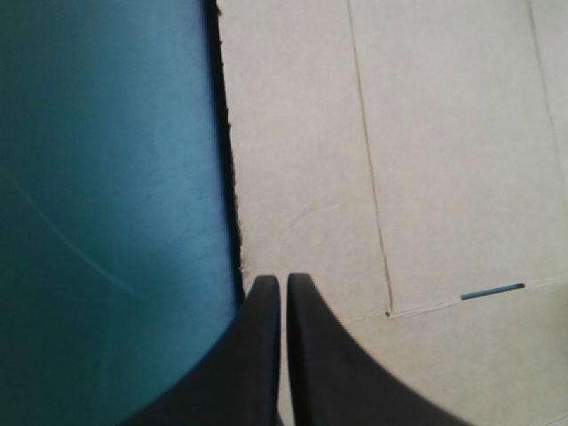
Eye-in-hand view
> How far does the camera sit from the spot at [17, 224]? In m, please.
0.220 m
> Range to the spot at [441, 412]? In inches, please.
2.4 in
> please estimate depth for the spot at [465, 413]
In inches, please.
11.9 in
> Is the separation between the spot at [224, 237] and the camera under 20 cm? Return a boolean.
false
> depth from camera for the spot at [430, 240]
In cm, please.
30.9 cm
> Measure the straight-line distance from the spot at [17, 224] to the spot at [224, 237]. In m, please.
0.105 m
